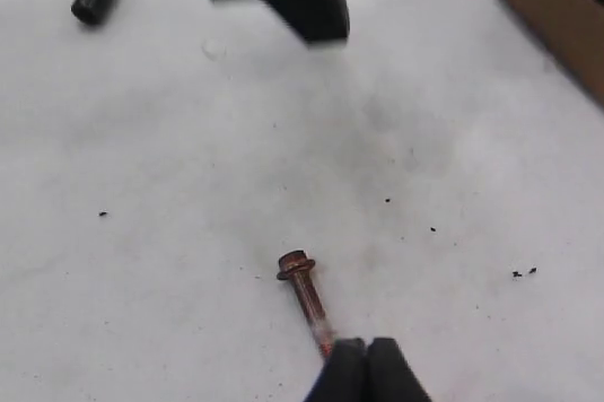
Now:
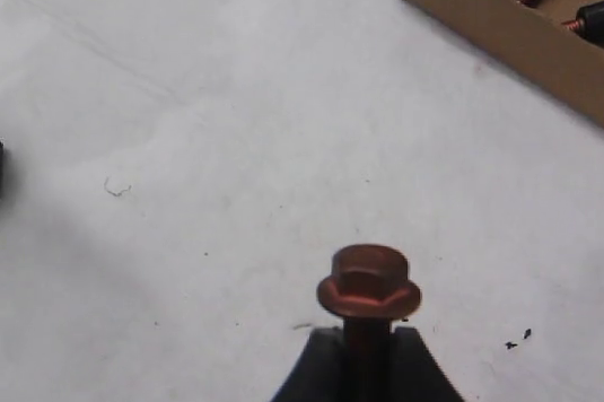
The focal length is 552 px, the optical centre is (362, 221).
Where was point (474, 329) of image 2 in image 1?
[489, 257]
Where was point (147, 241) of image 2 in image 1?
[227, 100]
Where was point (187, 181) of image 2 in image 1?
[277, 66]
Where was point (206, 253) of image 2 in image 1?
[276, 127]
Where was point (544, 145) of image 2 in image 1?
[584, 138]
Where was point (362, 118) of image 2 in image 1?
[442, 69]
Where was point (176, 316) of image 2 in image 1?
[235, 168]
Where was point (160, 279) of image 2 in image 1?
[230, 134]
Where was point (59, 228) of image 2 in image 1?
[150, 65]
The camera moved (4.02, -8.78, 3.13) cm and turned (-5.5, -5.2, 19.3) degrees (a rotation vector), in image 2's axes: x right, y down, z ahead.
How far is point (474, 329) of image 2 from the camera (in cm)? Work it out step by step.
Match in image 1: (489, 257)
Lens distortion: small
Corrected for the turn = (489, 257) rotated by (5.5, 5.2, -19.3) degrees = (538, 151)
Disparity in y = 151 - 329 = -178 px
Pixels from centre = 151 - 221 = -70 px
Depth = (focal length * move down - pixels from centre * move ahead) / disparity = (552 * (-8.78) - (-70) * 3.13) / (-178) = (-4846.56 - (-219.1)) / (-178) = -4627.46 / (-178) = 26.0 cm
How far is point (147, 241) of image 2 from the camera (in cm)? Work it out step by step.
Match in image 1: (227, 100)
Lens distortion: small
Corrected for the turn = (227, 100) rotated by (5.5, 5.2, -19.3) degrees = (235, 91)
Disparity in y = 91 - 241 = -150 px
Pixels from centre = 91 - 221 = -130 px
Depth = (focal length * move down - pixels from centre * move ahead) / disparity = (552 * (-8.78) - (-130) * 3.13) / (-150) = (-4846.56 - (-406.9)) / (-150) = -4439.66 / (-150) = 29.6 cm
